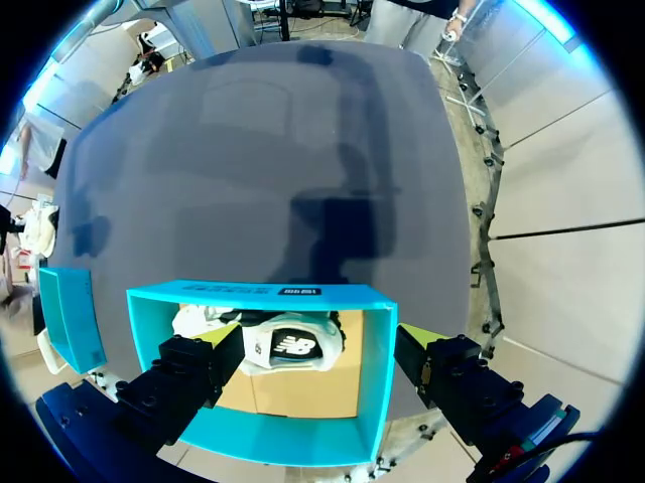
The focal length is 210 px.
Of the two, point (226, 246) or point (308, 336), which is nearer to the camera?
point (308, 336)

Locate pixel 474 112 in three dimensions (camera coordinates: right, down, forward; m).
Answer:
(1.336, -1.171, 1.209)

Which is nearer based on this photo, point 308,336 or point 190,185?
point 308,336

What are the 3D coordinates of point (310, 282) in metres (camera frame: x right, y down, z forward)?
(-0.017, 0.061, 0.357)

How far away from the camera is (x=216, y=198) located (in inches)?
14.22

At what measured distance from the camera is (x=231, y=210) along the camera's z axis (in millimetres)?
361

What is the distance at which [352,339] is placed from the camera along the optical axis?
350 mm

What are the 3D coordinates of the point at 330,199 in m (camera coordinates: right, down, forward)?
(0.016, -0.081, 0.365)

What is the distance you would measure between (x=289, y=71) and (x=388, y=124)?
0.884 ft

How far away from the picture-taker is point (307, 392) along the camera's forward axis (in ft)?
1.122

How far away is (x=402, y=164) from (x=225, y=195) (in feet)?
1.127

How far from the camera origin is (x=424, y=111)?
14.98 inches

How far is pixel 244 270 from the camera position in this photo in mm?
356

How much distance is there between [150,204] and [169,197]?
0.062 m

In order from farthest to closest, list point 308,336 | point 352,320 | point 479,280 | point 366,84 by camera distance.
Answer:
point 479,280 → point 366,84 → point 352,320 → point 308,336

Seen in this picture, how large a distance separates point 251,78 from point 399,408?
0.831m

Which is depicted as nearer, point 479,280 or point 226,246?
point 226,246

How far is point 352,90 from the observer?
0.378 m

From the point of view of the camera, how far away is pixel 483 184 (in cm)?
117.6

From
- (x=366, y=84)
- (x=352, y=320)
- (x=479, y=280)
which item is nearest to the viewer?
(x=352, y=320)

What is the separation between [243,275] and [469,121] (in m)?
1.926

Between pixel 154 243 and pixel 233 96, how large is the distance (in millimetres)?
375

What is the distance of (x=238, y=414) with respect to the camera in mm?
323
